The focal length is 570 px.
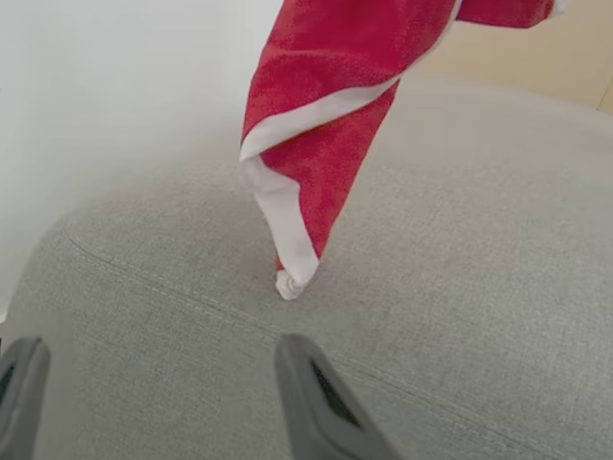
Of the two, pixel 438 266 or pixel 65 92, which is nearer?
pixel 438 266

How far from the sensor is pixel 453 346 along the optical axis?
1.120 ft

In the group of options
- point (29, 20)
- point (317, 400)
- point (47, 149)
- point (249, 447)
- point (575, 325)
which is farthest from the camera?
point (47, 149)

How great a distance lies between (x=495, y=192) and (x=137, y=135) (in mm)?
514

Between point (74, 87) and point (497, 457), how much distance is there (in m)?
0.600

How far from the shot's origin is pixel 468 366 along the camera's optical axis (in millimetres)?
333

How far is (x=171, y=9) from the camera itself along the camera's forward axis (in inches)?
32.10

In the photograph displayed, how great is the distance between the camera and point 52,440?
38.0cm

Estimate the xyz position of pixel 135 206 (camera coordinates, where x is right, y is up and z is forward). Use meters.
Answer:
(-0.125, 0.020, 0.413)

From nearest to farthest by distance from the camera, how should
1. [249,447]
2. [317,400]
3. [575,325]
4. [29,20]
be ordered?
[317,400], [249,447], [575,325], [29,20]

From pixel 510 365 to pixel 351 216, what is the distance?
0.150 metres

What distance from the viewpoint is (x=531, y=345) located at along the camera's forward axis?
0.351 meters

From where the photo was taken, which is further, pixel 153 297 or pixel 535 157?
pixel 535 157

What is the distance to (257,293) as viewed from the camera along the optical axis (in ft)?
1.165

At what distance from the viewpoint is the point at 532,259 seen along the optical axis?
0.427 metres

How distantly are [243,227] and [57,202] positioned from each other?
41.4 cm

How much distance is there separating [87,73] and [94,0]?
0.269ft

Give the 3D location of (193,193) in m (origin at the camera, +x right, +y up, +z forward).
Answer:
(-0.085, 0.029, 0.434)

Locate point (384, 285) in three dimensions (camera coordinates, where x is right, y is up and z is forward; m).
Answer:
(0.047, -0.035, 0.372)

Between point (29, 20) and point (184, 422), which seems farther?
point (29, 20)

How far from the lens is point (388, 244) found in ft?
1.343

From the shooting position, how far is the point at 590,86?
1277 mm

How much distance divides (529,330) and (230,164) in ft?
0.843
